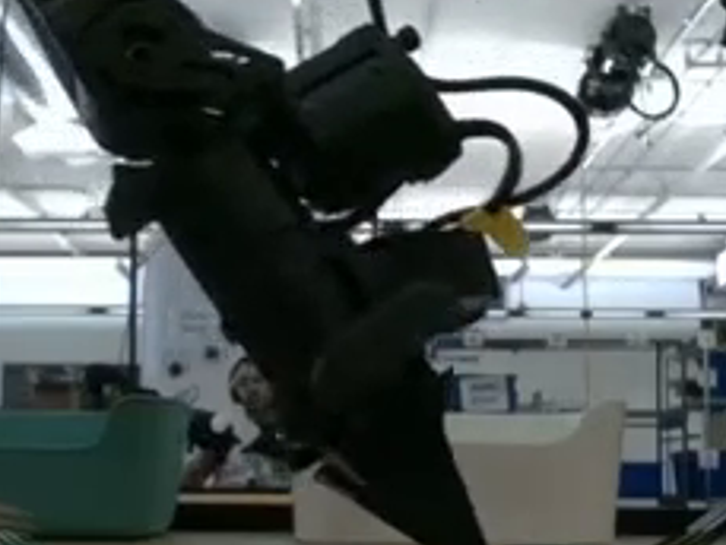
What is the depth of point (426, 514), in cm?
41.0
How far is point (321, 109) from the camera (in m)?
0.444
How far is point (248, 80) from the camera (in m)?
0.428
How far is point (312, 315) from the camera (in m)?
0.419
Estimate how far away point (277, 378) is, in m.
0.418
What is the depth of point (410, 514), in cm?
40.8
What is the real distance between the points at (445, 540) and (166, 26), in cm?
23.6
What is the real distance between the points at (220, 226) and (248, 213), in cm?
1.3
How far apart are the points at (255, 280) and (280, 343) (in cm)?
2.8
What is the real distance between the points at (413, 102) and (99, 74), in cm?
13.3
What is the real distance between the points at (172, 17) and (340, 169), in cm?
9.3
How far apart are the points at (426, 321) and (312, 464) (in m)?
0.183
